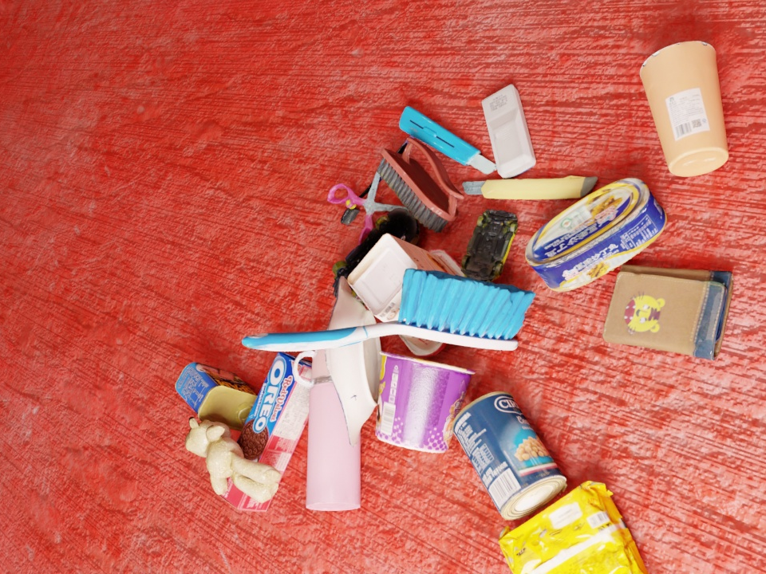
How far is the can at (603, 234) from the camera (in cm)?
78.4
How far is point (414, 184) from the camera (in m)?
0.92
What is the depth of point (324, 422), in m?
0.87
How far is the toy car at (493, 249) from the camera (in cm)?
87.0
